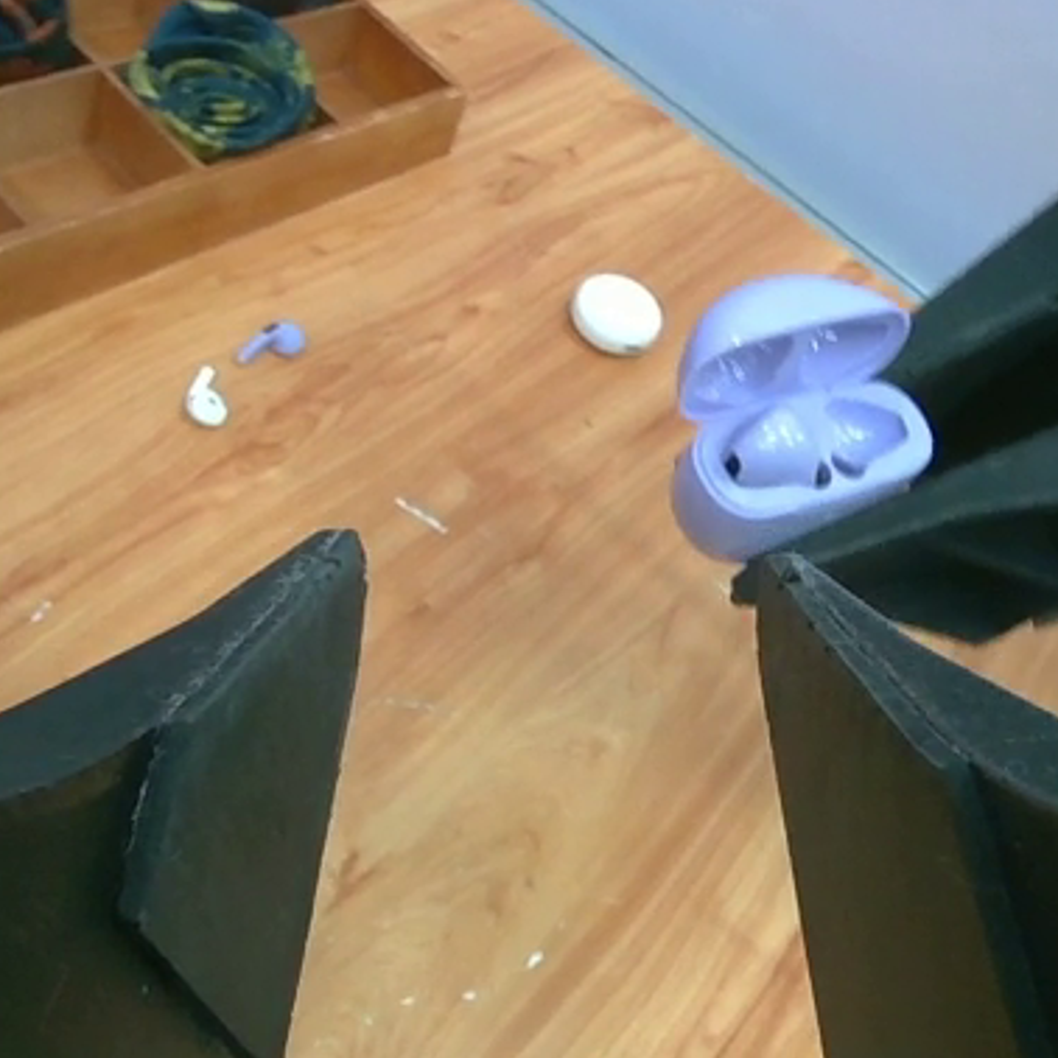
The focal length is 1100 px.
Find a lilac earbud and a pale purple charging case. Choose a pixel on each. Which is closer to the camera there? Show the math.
Lilac earbud: at (281, 337), depth ≈ 50.8 cm
Pale purple charging case: at (793, 342), depth ≈ 18.7 cm
Depths: 18.7 < 50.8
Closer to the camera: pale purple charging case
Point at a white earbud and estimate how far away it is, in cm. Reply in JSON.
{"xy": [208, 407], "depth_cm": 47.3}
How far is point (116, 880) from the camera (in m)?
0.071
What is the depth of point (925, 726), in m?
0.084
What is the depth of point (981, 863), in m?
0.067
